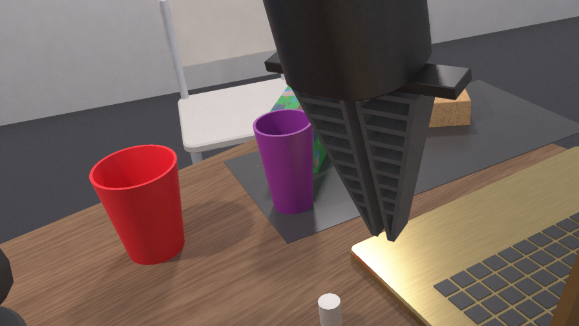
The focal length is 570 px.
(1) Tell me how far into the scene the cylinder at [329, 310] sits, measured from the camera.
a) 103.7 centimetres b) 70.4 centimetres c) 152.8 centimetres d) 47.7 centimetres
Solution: d)
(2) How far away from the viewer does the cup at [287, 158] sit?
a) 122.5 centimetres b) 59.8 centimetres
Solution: b)
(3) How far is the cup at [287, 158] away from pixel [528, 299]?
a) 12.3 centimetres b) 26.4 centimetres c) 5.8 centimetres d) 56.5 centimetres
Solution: b)
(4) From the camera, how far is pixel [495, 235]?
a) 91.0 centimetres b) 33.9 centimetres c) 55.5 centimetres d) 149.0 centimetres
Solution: c)
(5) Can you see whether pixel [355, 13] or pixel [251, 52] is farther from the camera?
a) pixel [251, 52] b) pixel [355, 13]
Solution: a)
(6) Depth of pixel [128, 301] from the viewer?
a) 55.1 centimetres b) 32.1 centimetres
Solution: a)
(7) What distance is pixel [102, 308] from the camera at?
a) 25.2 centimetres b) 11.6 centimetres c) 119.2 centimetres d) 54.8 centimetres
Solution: d)
